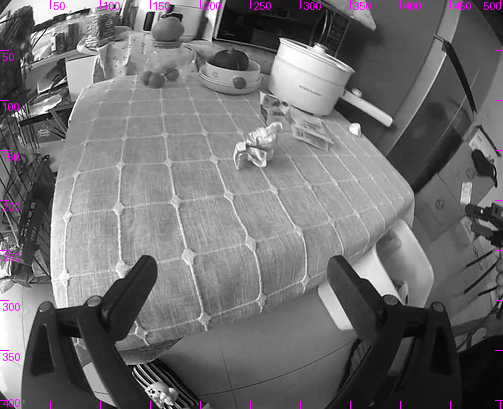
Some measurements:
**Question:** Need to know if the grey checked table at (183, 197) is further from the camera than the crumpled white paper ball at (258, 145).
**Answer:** Nope.

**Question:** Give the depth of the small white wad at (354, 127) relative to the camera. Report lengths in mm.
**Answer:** 523

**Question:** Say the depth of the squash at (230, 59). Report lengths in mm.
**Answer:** 413

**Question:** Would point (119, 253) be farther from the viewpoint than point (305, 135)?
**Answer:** Nope.

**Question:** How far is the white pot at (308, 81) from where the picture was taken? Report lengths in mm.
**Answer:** 433

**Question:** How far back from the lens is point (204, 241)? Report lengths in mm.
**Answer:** 210

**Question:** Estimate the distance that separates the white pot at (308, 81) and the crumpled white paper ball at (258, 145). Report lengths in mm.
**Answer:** 296

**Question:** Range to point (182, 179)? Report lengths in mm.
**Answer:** 254

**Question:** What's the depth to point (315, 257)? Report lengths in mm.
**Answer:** 255

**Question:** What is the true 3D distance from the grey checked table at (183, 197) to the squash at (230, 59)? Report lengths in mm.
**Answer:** 395

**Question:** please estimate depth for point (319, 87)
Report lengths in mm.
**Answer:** 439

